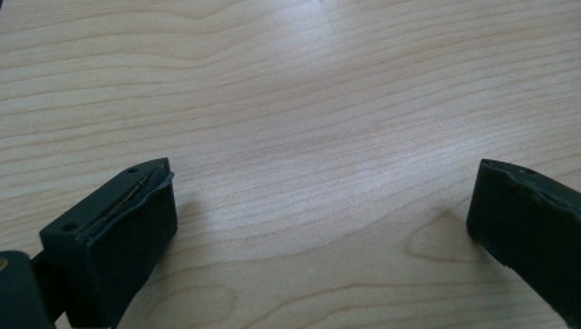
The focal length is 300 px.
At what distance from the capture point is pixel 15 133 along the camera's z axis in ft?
0.383

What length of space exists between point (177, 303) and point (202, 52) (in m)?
0.100

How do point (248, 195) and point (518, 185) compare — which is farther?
point (248, 195)

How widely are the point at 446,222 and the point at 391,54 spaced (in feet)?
0.244

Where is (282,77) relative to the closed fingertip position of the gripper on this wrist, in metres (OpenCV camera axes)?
(-0.013, -0.039, 0.013)

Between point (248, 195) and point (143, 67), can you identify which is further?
point (143, 67)

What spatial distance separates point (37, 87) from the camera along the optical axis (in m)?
0.125

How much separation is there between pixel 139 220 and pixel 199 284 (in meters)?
0.036

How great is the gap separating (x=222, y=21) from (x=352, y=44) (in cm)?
6.1

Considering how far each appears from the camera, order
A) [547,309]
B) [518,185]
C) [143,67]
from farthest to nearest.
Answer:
[143,67] → [547,309] → [518,185]

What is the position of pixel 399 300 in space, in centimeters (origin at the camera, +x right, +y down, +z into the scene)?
(3.3, 4.2, 9.1)

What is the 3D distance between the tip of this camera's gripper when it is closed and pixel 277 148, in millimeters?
17

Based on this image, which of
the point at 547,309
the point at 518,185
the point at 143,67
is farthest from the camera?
the point at 143,67

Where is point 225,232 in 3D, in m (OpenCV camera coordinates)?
(-0.022, 0.023, 0.100)

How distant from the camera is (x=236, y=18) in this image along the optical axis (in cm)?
13.8

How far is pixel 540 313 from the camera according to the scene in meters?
0.089

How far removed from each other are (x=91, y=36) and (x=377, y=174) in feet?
0.463

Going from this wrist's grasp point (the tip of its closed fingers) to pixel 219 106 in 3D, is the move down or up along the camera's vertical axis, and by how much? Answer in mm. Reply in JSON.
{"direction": "up", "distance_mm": 26}

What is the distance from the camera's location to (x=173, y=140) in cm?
11.4

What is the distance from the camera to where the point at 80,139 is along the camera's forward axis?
0.377 ft

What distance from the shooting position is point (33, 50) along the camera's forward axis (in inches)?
5.25

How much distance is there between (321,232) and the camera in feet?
0.327

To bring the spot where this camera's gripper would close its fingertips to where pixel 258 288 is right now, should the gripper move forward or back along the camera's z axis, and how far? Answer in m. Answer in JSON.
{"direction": "back", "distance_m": 0.018}

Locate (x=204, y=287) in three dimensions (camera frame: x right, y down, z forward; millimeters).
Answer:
(-27, 39, 94)

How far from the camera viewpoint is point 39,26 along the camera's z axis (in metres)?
0.139

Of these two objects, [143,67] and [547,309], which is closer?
[547,309]
